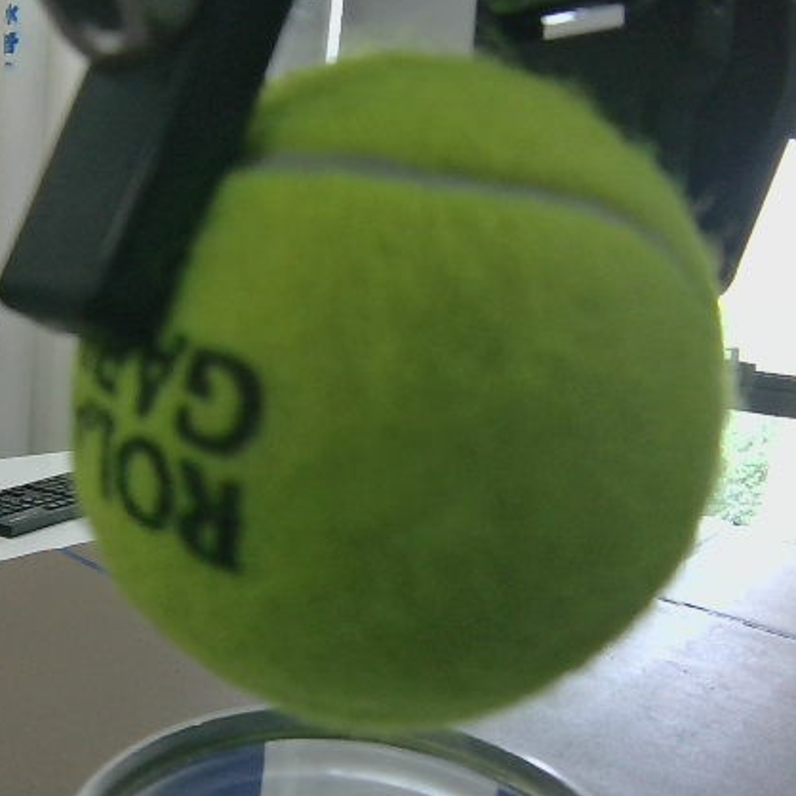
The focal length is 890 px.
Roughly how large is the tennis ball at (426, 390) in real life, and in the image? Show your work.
True size ~ 8.9 cm
Opposite edges: (219, 673), (615, 134)
Size in pixels = sqrt((615 - 219)**2 + (673 - 134)**2) = 669 px
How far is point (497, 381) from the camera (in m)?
0.10
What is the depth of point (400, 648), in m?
0.11
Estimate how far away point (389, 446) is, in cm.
10.2
